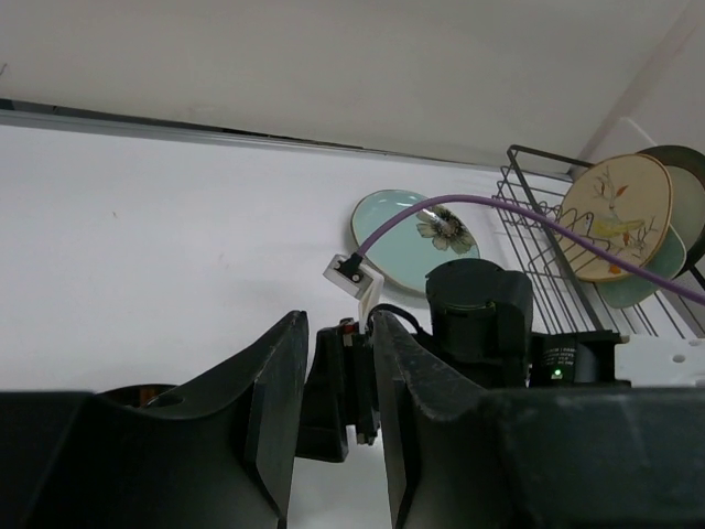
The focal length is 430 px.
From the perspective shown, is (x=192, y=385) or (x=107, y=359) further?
(x=107, y=359)

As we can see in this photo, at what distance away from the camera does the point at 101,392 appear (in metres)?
0.369

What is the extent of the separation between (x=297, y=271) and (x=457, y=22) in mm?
453

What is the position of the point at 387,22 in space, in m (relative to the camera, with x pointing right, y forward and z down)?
(0.046, 0.619, -0.359)

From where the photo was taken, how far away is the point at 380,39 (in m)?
0.635

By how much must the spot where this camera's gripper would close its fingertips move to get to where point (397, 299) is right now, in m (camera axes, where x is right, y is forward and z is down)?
(0.059, 0.408, 0.020)

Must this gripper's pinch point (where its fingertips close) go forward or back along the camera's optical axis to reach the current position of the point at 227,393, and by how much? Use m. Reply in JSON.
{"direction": "back", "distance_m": 0.072}

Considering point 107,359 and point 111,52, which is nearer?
point 107,359

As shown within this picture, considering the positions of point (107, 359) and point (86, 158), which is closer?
point (107, 359)

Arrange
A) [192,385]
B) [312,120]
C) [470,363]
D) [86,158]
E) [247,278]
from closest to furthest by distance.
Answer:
1. [192,385]
2. [470,363]
3. [247,278]
4. [86,158]
5. [312,120]

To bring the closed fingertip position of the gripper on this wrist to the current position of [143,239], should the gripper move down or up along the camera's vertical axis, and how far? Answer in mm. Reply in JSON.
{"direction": "up", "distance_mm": 52}

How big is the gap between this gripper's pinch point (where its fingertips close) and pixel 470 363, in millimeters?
174

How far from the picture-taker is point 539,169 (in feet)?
3.067

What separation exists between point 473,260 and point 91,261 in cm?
39.4

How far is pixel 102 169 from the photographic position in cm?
54.2

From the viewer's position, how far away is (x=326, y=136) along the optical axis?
0.738 m

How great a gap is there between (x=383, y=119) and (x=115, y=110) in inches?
16.38

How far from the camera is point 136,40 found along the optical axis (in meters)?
0.548

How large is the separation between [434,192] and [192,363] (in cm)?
48.8

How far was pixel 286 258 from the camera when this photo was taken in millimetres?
543

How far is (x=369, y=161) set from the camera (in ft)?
2.418

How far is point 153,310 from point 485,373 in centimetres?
33.5

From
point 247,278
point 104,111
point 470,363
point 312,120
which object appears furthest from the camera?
point 312,120

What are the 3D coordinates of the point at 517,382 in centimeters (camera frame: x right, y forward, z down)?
(10.7, 28.5, 7.4)

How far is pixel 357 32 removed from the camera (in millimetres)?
617

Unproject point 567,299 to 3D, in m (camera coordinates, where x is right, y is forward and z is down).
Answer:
(0.330, 0.667, 0.044)

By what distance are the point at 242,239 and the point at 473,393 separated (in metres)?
0.497
